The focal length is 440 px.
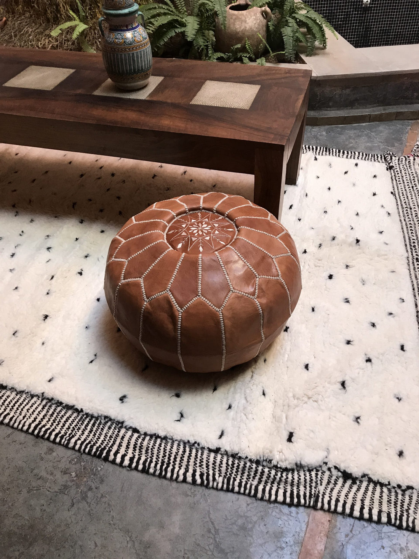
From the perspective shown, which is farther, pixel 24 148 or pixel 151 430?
pixel 24 148

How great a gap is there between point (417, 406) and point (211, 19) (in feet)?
9.06

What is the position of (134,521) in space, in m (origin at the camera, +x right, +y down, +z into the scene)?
(-0.20, 0.64, 1.17)

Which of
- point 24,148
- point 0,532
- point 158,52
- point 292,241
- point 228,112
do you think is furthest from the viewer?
point 158,52

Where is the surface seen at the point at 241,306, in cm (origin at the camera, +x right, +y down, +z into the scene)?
(9, 8, 122)

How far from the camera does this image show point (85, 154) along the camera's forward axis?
8.32 feet

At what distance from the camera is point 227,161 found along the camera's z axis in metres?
1.67

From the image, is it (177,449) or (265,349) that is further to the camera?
(265,349)

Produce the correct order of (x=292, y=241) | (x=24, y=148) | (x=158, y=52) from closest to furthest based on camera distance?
(x=292, y=241)
(x=24, y=148)
(x=158, y=52)

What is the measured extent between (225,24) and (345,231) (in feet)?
5.69

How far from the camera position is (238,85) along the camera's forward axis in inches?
76.4

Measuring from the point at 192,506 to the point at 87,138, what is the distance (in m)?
1.41

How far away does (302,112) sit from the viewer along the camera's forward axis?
1.90 metres

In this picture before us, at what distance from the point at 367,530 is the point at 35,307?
52.6 inches

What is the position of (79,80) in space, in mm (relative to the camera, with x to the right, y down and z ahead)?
(-599, -914, 2025)

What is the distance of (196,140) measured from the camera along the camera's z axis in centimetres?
165

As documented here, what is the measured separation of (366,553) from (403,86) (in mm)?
2702

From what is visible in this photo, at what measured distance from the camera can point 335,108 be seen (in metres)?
2.83

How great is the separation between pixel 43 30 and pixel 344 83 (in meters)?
2.32

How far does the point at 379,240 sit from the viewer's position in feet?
6.28

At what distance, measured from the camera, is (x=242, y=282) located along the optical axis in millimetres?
1245

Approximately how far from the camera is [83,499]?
121 cm

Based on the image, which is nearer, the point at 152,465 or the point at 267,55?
the point at 152,465
